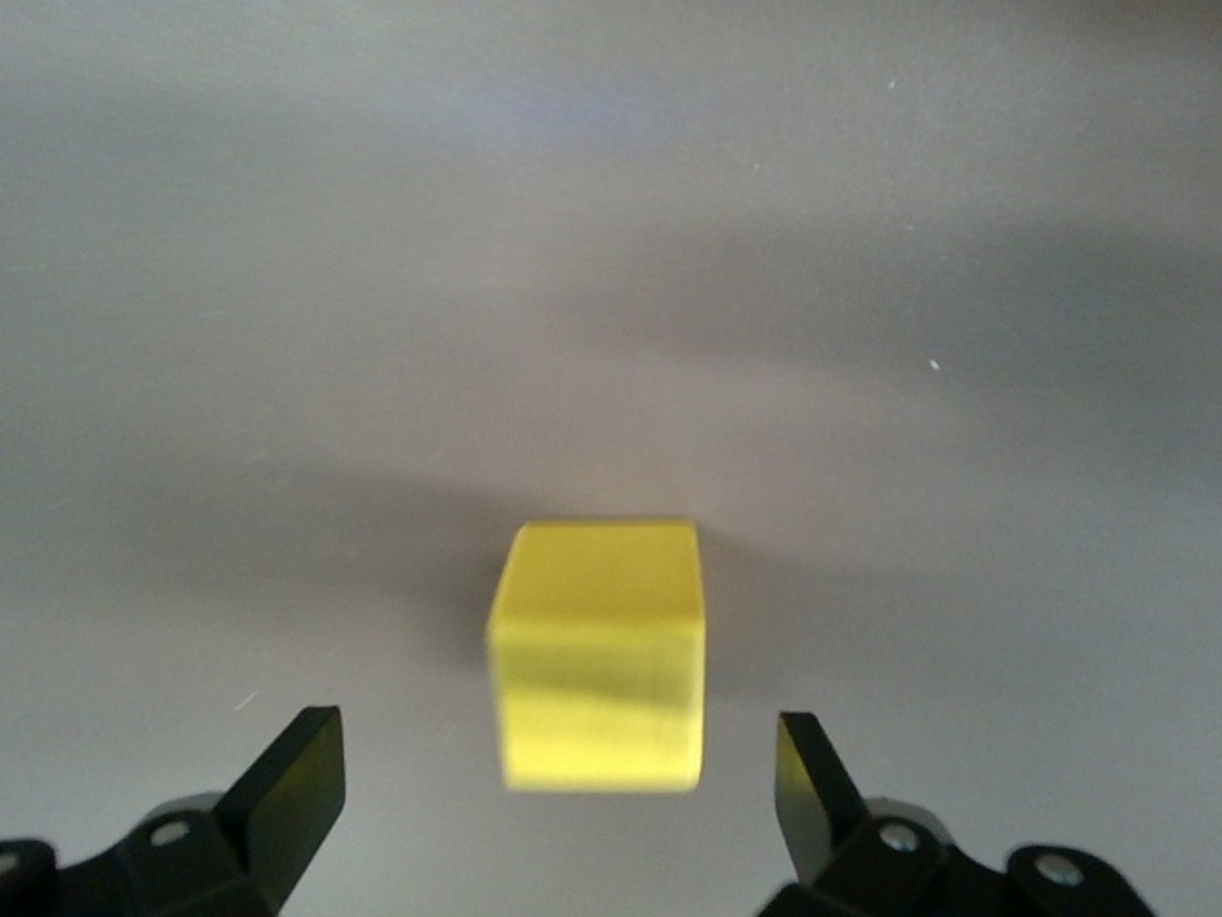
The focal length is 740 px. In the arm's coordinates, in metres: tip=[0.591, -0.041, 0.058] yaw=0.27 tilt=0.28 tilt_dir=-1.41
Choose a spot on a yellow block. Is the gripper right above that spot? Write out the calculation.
Yellow block: at (596, 654)
Spot straight below the gripper: (570, 703)
Offset right in the picture ≈ 0.007 m
Offset up in the picture ≈ 0.014 m
Picture right, in the arm's axes = (cos(yaw), sin(yaw)) = (cos(0.27), sin(0.27)) = (0.964, 0.267)
Picture up, in the arm's axes = (-sin(yaw), cos(yaw)) = (-0.267, 0.964)
Move = offset right × picture right + offset up × picture up = 0.007 × (0.964, 0.267) + 0.014 × (-0.267, 0.964) = (0.003, 0.015) m
Target = tip + move = (0.591, -0.041) + (0.003, 0.015) = (0.594, -0.026) m
Length of the move = √(0.003² + 0.015²) = 0.015 m
Lined up (within 0.02 m)? 0.015 < 0.02, so yes
